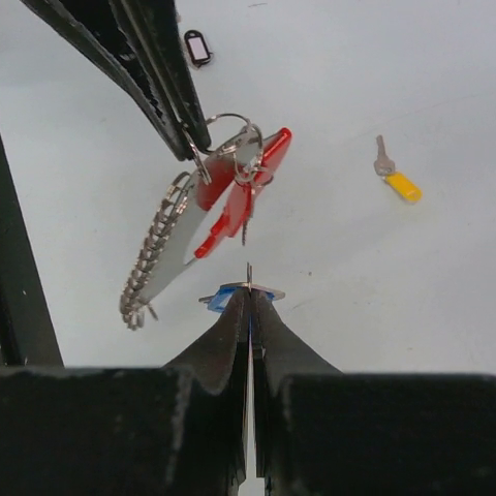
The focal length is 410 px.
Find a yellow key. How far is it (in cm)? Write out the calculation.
Position in the image: (404, 186)
Opposite edges: (390, 174), (418, 199)
Size in the image = √((418 - 390)² + (199 - 174)²) = 38 px
Physical size ≈ 4.3 cm
Distance from the camera = focal length × physical size / size in the image = 410 × 4.3 / 38 = 46.4 cm
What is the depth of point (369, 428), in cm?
3.1
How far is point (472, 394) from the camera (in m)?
0.033
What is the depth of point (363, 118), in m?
0.484
